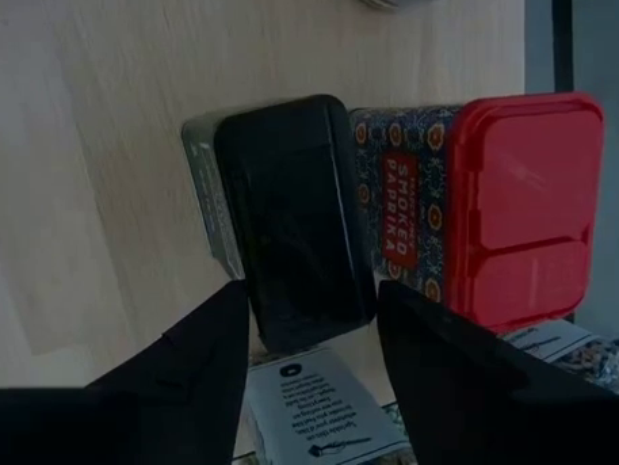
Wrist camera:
Does moving the red-lidded tin seen at [477, 171] to the image centre require increasing its x-coordinate?
no
If you cut the photo in half but wanted to keep the part of the red-lidded tin seen at [477, 171], which half would you throw away, left or right?
left
If we cropped this photo down to only its left half, would the red lid still be in it?
no
